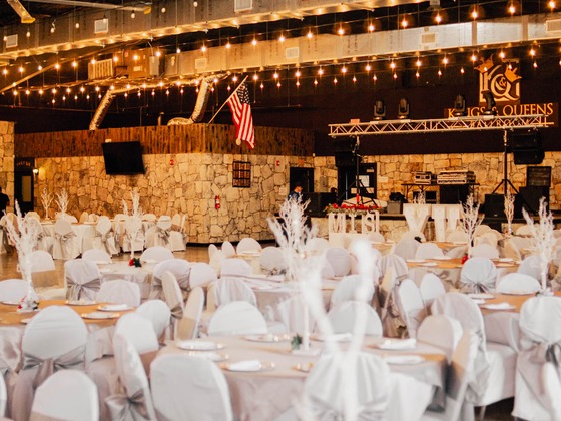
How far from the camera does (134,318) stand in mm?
5225

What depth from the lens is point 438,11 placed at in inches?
564

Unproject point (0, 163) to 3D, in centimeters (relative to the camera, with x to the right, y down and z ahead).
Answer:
(-691, -115, 2247)

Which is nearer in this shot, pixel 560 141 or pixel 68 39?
pixel 68 39

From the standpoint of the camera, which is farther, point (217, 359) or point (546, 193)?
point (546, 193)

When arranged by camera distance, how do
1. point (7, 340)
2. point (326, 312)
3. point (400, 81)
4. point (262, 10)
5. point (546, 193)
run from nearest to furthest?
1. point (7, 340)
2. point (326, 312)
3. point (262, 10)
4. point (546, 193)
5. point (400, 81)

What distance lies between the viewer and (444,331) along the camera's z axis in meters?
5.09

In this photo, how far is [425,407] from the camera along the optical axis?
4.46 metres

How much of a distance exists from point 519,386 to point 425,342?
1211mm

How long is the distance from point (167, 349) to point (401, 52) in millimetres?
10794

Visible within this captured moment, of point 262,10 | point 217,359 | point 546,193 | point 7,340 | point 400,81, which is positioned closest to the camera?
point 217,359

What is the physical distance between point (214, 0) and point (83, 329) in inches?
312

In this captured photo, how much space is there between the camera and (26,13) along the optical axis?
11593 millimetres

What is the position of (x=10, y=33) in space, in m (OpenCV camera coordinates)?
(-4.69, -3.08, 15.84)

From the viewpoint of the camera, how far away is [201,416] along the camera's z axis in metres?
4.11

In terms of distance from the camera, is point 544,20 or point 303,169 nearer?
point 544,20

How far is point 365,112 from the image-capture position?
869 inches

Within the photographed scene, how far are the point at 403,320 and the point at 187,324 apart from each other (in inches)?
71.2

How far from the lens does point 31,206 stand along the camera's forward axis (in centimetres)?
2533

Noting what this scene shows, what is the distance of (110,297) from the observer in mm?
7102

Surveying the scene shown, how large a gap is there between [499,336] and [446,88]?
15001 millimetres

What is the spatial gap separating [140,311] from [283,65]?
36.6ft

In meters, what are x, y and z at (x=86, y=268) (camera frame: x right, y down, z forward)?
(-1.85, 0.55, 8.69)
